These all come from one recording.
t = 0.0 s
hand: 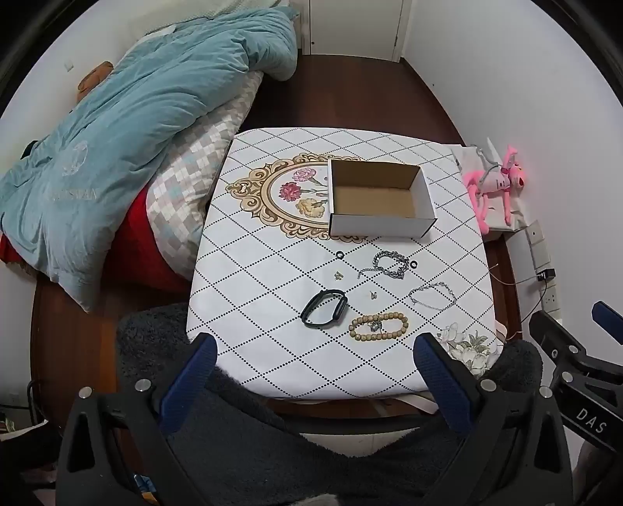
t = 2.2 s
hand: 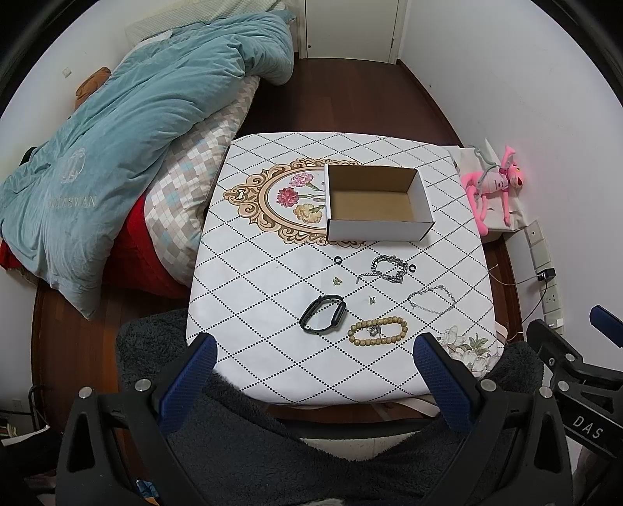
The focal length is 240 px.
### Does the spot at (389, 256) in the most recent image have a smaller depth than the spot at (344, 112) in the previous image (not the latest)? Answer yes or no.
yes

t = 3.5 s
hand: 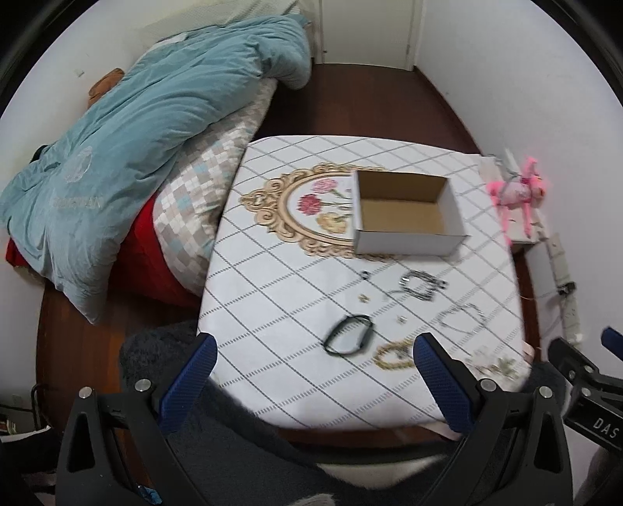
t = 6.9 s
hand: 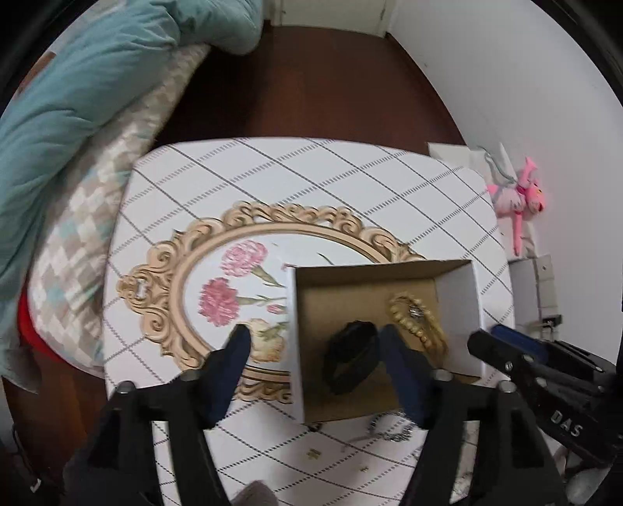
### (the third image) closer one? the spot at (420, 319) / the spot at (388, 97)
the spot at (420, 319)

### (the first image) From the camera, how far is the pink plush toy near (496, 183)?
approximately 70.5cm

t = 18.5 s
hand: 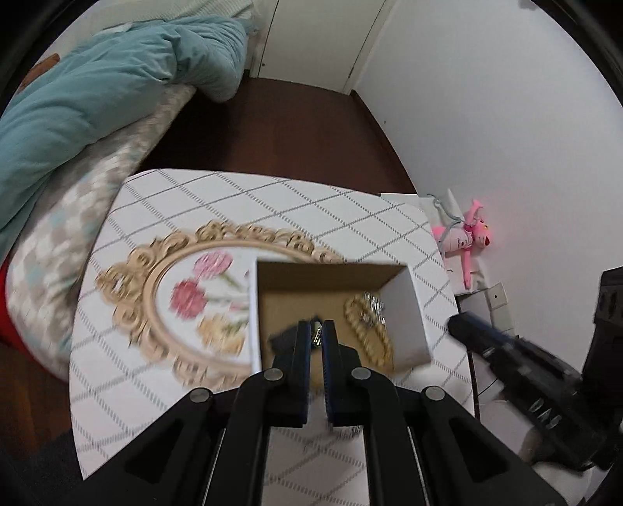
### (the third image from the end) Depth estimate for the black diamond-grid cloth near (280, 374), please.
approximately 31.1cm

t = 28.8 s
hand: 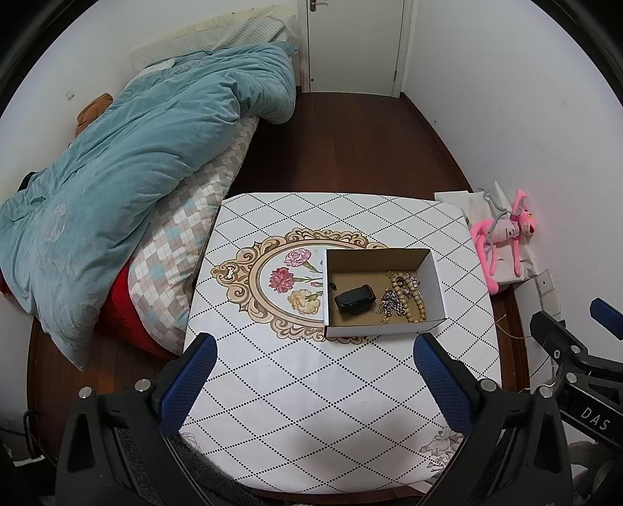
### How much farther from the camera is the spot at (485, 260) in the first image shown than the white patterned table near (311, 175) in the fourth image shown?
12.2cm

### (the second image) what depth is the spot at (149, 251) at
approximately 43.4cm

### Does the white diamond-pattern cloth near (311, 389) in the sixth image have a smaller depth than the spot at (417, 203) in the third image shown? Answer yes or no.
yes

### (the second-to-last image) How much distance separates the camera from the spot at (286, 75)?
approximately 159.9cm

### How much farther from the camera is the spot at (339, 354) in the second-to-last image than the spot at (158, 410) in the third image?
4.7cm

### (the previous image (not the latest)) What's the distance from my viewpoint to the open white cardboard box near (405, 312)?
approximately 26.5cm

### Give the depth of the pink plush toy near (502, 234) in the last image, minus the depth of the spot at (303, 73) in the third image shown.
-17.5cm

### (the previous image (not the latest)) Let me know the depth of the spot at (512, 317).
approximately 59.8cm

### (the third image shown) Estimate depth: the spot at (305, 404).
approximately 29.3cm

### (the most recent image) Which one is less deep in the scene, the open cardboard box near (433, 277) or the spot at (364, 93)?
the open cardboard box near (433, 277)

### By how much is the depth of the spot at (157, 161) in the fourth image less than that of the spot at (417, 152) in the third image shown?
21.6cm

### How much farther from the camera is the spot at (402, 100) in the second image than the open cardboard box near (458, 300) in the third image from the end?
111.3cm

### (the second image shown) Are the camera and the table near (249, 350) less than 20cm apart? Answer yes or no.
no

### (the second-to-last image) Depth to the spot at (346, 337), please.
approximately 27.8cm

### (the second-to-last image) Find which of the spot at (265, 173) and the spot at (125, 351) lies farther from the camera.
the spot at (265, 173)

